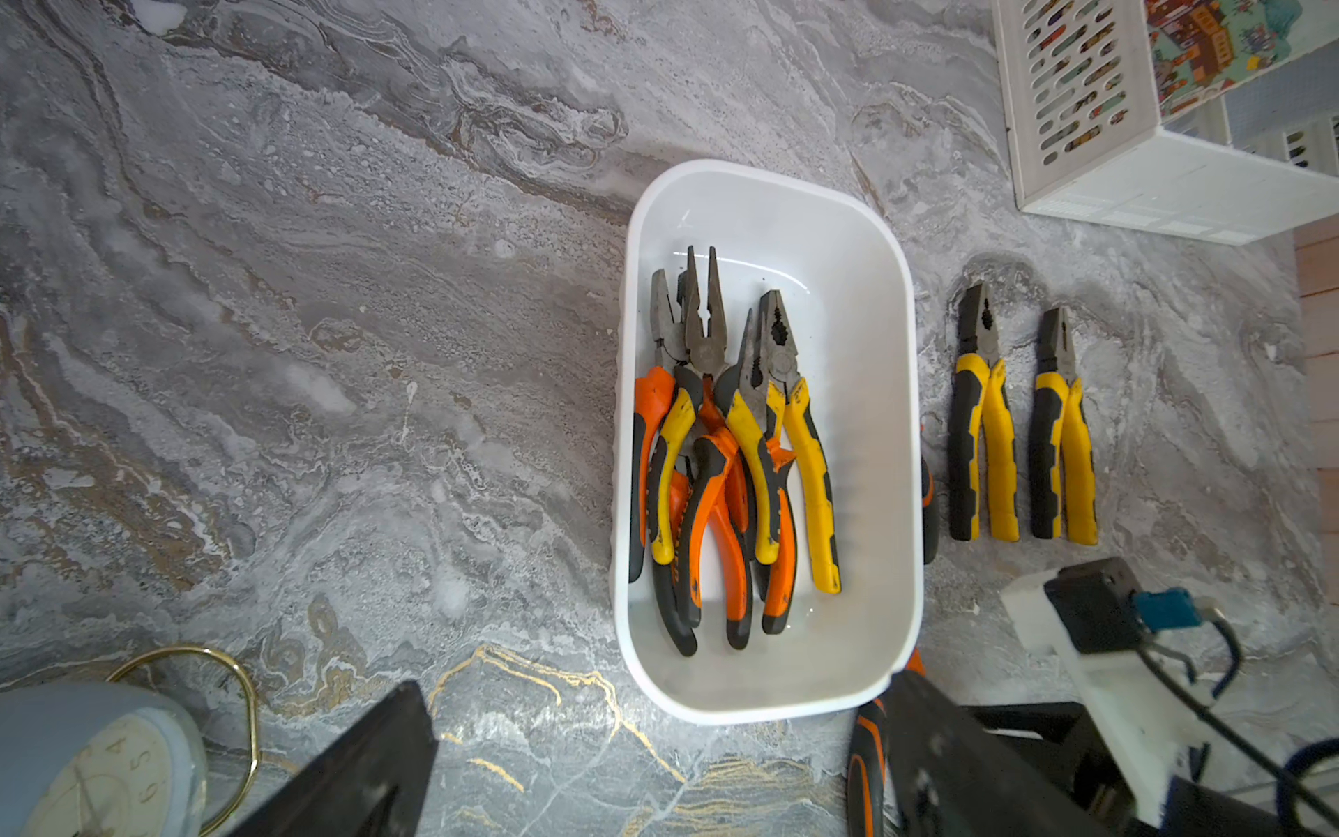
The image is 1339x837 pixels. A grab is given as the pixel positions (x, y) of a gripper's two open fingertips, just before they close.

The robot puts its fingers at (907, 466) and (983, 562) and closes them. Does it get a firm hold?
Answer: No

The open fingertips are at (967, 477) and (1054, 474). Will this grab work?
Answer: No

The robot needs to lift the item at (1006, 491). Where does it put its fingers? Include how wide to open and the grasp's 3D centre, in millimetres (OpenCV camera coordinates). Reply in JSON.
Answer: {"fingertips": [[924, 430], [1015, 421]], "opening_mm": 89, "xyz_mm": [228, -2, 341]}

